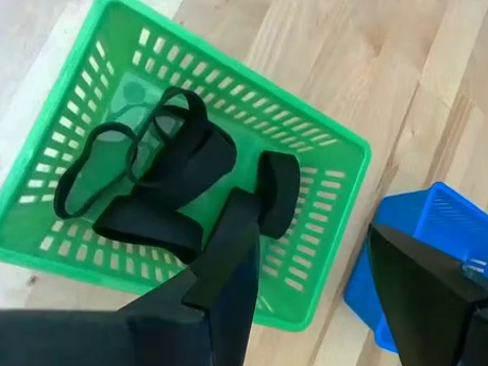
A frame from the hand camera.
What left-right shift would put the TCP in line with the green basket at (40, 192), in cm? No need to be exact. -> 11 left
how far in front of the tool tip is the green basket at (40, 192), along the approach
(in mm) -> 40
